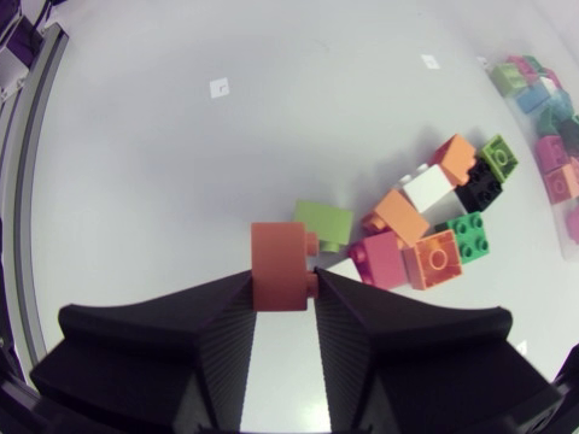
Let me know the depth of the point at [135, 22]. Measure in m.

0.226 m

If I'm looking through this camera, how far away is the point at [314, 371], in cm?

16.0 cm

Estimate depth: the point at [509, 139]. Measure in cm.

19.4 cm

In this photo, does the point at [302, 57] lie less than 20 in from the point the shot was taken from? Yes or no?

yes

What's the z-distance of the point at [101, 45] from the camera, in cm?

22.0 cm

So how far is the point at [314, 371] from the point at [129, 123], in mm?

240 mm

